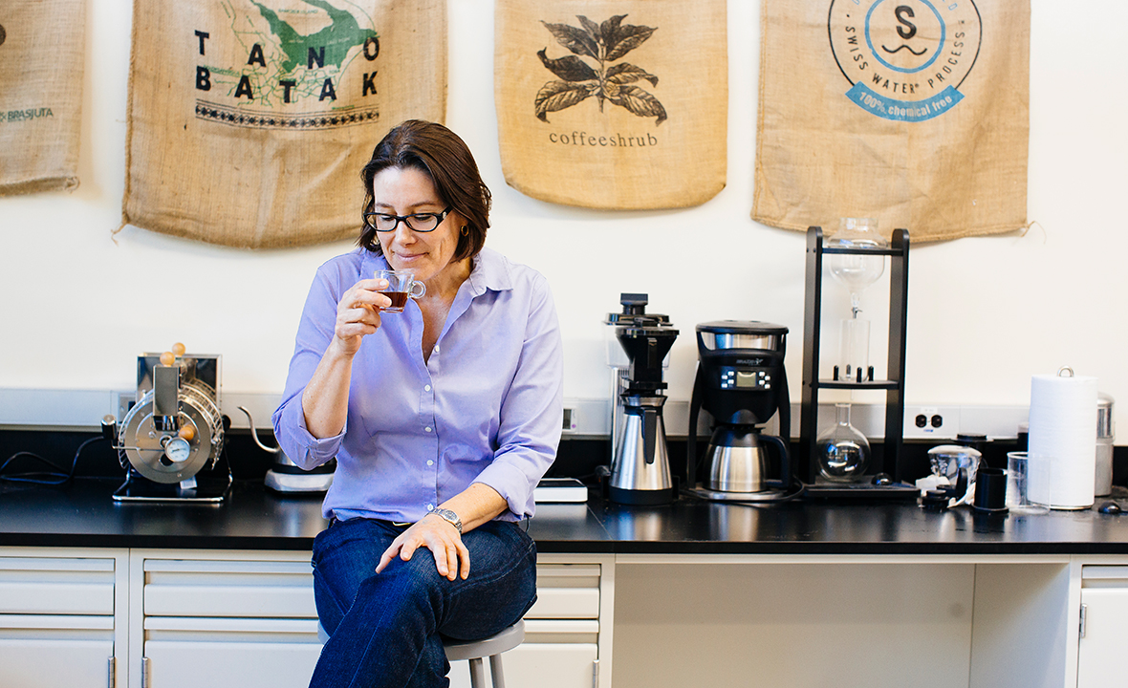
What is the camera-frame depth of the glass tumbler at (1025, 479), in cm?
230.9
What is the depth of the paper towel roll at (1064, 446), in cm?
223.2
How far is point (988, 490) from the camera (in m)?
2.182
